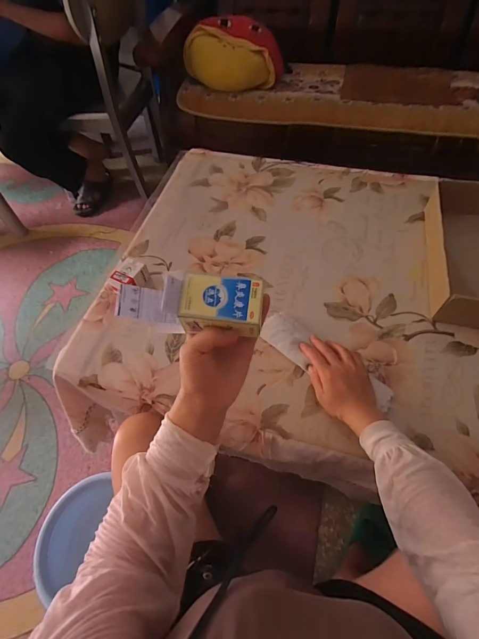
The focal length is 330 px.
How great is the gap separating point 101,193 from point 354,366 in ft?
4.874

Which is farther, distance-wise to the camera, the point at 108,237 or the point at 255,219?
the point at 108,237

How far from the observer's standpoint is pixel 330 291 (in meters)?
0.679

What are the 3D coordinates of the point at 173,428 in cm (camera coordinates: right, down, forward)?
(-6.9, 11.3, 34.3)

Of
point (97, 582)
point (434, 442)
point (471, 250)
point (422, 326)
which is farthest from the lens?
point (471, 250)

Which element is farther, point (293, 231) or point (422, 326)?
point (293, 231)

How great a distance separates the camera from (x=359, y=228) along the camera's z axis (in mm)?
762

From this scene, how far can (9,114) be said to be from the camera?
115.3cm

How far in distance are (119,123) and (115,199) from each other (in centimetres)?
48.7

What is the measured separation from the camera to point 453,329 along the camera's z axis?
0.610 metres

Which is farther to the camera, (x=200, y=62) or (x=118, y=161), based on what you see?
(x=118, y=161)

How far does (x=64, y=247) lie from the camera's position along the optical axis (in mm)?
1449

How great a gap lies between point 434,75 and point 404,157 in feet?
1.608

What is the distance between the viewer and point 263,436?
547 millimetres

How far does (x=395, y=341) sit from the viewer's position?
61.9 cm

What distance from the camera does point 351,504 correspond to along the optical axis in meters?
0.893

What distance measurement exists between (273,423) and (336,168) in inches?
27.52

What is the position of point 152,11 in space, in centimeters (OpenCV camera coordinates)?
(-36.4, -128.8, 138.2)

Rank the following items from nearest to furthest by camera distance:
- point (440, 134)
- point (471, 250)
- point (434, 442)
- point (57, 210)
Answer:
point (434, 442), point (471, 250), point (440, 134), point (57, 210)

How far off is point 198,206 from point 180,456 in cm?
65.3

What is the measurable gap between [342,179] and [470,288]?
1.355ft

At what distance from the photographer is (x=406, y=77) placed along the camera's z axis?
1.377 m

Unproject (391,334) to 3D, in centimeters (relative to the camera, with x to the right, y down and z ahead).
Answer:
(28.8, 2.8, 62.6)
